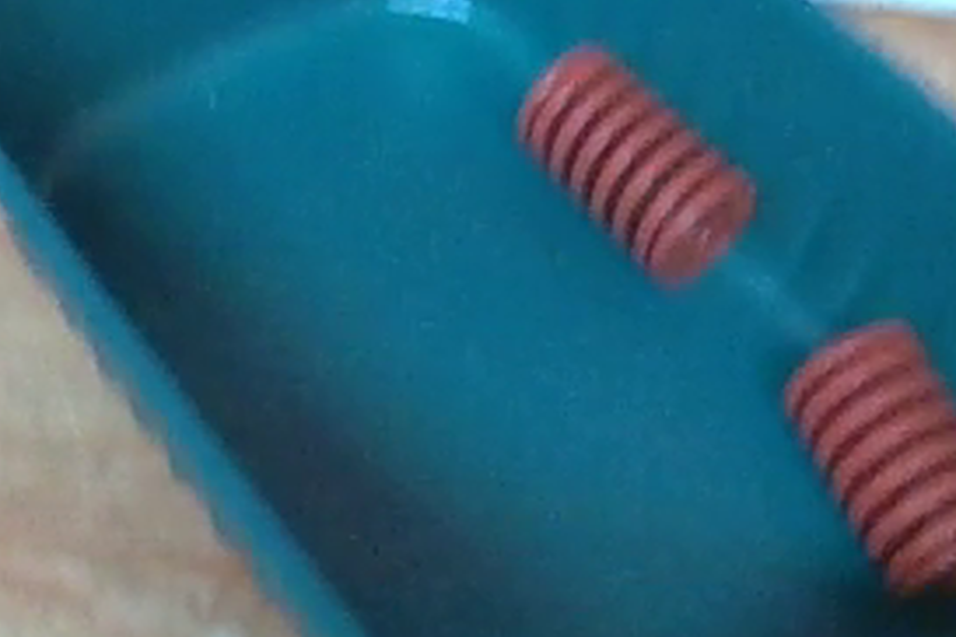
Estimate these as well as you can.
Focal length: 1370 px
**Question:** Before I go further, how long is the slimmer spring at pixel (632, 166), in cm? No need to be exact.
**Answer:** approx. 6 centimetres

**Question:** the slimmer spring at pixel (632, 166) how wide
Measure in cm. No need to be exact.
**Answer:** approx. 3 centimetres

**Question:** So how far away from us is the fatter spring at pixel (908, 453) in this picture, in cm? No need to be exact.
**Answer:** approx. 27 centimetres

